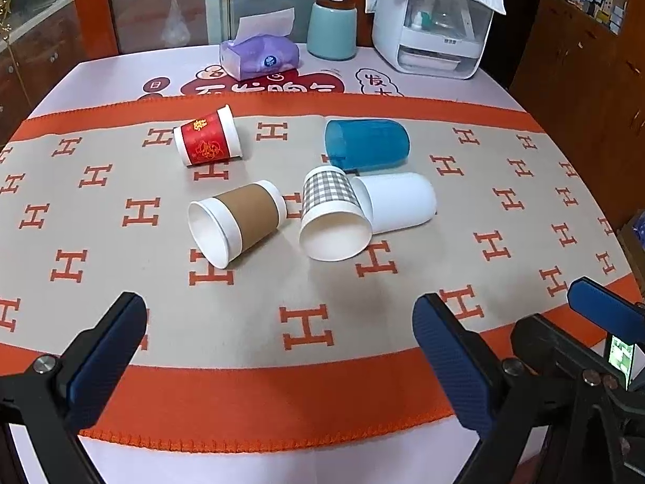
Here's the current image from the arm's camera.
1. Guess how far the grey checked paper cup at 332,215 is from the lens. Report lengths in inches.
Its depth is about 11.7 in.
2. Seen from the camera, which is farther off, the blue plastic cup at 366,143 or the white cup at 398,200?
My answer is the blue plastic cup.
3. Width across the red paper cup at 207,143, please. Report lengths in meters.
Best guess: 0.078 m.
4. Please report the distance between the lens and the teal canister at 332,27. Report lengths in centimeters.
The teal canister at 332,27 sits about 61.1 cm away.
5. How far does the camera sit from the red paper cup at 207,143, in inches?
15.5 in, roughly.
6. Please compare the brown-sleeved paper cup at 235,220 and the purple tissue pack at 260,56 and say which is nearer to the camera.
Should be the brown-sleeved paper cup.
